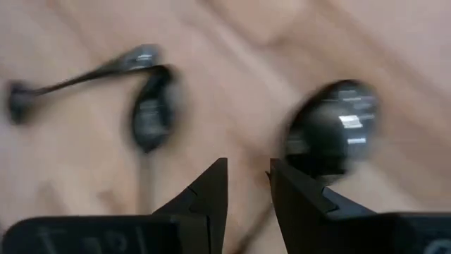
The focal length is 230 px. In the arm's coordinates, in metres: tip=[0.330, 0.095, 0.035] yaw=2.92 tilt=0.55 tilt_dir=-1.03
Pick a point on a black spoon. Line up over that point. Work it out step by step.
Black spoon: pixel (328, 135)
Spot straight below the gripper: (272, 156)
Offset right in the image ≈ 0.034 m
Offset up in the image ≈ 0.014 m
Image right, in the arm's axes = (cos(yaw), sin(yaw)) = (cos(2.92), sin(2.92)) = (-0.976, 0.220)
Image up, in the arm's axes = (-sin(yaw), cos(yaw)) = (-0.220, -0.976)
Move = offset right * image right + offset up * image up = 0.034 * (-0.976, 0.220) + 0.014 * (-0.220, -0.976) = (-0.036, -0.006) m
New position = tip + move = (0.330, 0.095) + (-0.036, -0.006) = (0.294, 0.089) m
Length of the move = sqrt((-0.036)^2 + (-0.006)^2) = 0.036 m
Already lined up (within 0.02 m)? 0.036 >= 0.02, so no
